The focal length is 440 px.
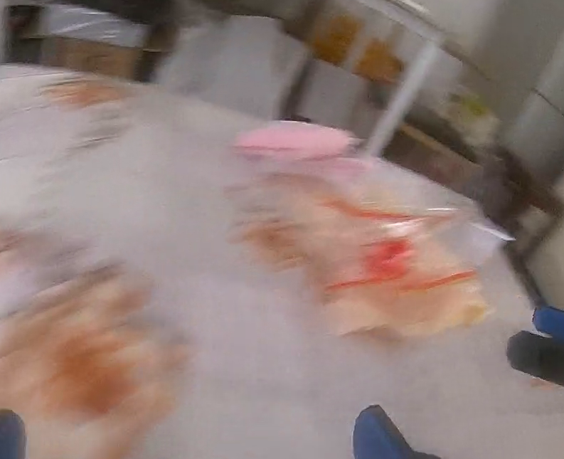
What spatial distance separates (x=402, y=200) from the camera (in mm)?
589

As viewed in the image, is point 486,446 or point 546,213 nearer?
point 486,446

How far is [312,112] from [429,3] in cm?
106.0

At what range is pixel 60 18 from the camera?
3.358ft

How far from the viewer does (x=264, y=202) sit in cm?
42.0

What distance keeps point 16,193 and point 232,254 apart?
17.8 centimetres

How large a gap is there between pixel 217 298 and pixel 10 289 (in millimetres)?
140

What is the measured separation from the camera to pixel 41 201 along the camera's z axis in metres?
0.294

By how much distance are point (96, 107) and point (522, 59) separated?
224.5 centimetres

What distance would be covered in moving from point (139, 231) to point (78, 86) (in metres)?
0.262

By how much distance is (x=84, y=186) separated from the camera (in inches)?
12.86

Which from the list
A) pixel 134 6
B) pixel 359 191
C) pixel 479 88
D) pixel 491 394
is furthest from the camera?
pixel 479 88

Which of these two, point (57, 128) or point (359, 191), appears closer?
point (57, 128)

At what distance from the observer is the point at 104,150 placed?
377mm

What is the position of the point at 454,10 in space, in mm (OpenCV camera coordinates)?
(1024, -1254, 2131)

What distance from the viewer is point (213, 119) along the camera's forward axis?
0.519 m

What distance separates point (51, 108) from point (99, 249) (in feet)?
0.717

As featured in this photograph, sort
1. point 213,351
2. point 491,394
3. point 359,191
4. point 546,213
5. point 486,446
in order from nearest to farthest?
point 213,351, point 486,446, point 491,394, point 359,191, point 546,213

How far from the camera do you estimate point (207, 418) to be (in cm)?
22.2

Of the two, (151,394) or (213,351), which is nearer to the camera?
(151,394)

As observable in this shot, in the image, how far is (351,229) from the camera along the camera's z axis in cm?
46.0

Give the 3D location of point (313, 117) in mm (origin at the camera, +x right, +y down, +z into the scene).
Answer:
(148, -487, 1874)

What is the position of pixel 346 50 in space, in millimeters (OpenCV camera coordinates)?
(332, -853, 1954)
